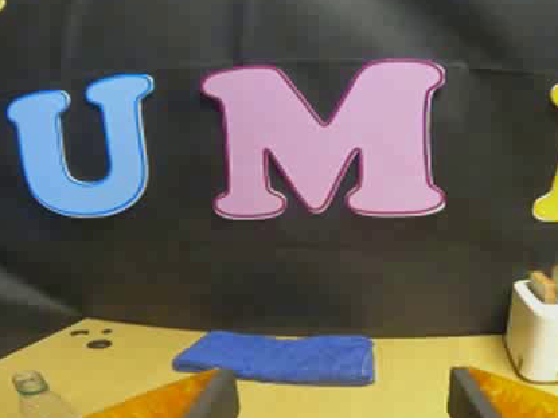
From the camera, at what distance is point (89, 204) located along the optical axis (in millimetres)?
800

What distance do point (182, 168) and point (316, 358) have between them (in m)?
0.450

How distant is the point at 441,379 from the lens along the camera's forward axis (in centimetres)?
62.1

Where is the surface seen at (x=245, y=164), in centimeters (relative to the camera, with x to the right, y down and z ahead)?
(-5.8, -8.5, 72.8)

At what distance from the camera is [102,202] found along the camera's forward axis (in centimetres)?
79.3

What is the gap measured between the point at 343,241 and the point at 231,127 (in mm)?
293

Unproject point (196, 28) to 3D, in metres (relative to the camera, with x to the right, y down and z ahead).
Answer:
(-0.154, -0.358, 0.690)

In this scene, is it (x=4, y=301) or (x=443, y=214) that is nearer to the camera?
(x=443, y=214)

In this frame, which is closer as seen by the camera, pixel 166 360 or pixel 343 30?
pixel 343 30

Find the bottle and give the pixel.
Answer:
(38, 401)

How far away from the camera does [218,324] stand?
82.8 cm

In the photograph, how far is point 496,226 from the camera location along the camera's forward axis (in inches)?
26.05

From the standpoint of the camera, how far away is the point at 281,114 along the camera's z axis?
0.699 m

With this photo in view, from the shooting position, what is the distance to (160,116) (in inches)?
29.18

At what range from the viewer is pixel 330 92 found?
2.244 ft

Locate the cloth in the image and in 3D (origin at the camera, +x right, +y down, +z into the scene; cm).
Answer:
(276,356), at (-1.1, 30.1, 73.2)

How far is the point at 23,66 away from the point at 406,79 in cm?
80.3

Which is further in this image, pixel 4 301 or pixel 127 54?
pixel 4 301

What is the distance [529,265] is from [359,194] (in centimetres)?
34.3
